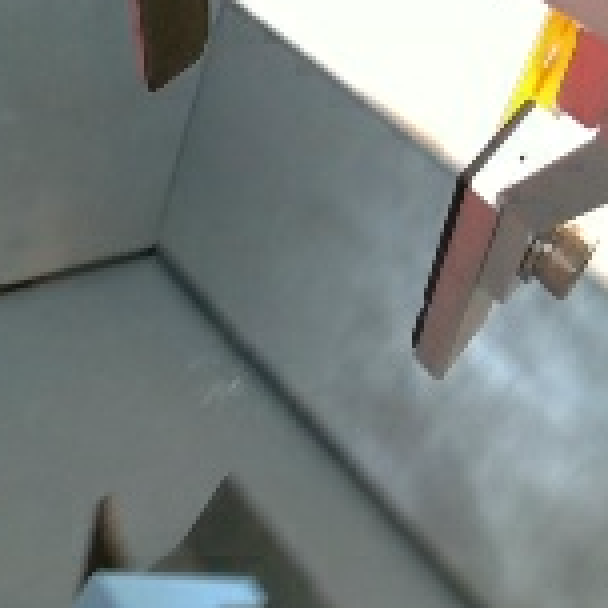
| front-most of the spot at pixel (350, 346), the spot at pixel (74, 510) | the spot at pixel (74, 510) |
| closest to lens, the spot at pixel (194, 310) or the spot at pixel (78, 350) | the spot at pixel (78, 350) |
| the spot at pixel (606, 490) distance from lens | 436 millimetres |
